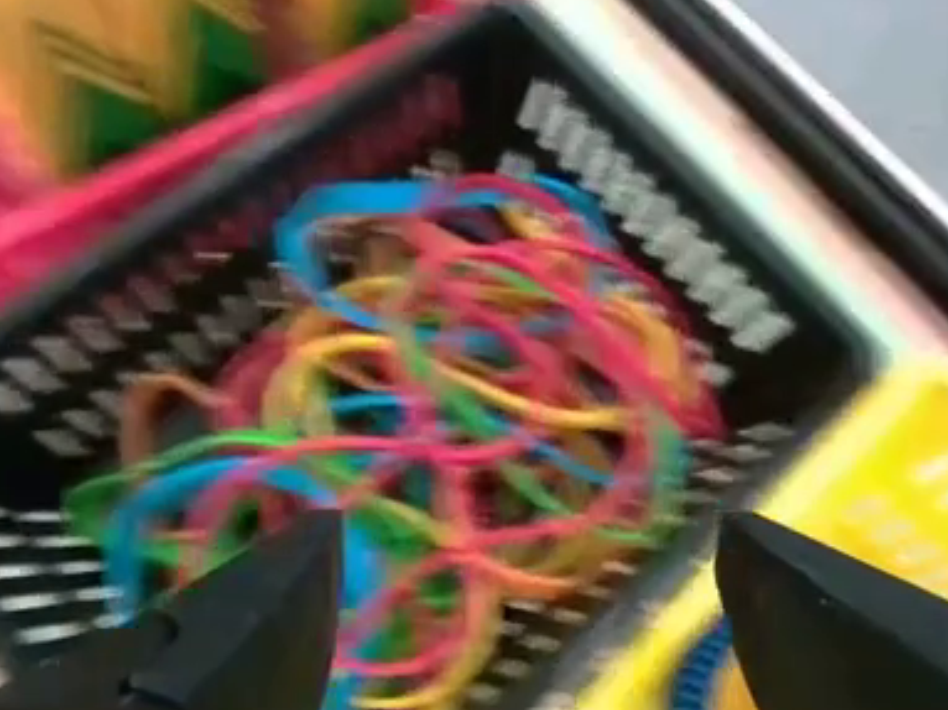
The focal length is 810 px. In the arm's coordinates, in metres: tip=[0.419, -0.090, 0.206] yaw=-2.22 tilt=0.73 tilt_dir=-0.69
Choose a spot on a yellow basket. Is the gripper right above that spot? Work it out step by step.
Yellow basket: at (941, 488)
Where the gripper would land: (504, 593)
Offset right in the picture ≈ 0.090 m
Offset up in the picture ≈ 0.021 m
Picture right, in the arm's axes = (cos(yaw), sin(yaw)) = (cos(-2.22), sin(-2.22)) = (-0.605, -0.797)
Picture up, in the arm's axes = (-sin(yaw), cos(yaw)) = (0.797, -0.605)
Move = offset right × picture right + offset up × picture up = 0.090 × (-0.605, -0.797) + 0.021 × (0.797, -0.605) = (-0.038, -0.084) m
Goal = tip + move = (0.419, -0.090) + (-0.038, -0.084) = (0.381, -0.174) m
Distance to move = √((-0.038)² + (-0.084)²) = 0.092 m
Lined up (within 0.02 m)? 0.092 ≥ 0.02, so no
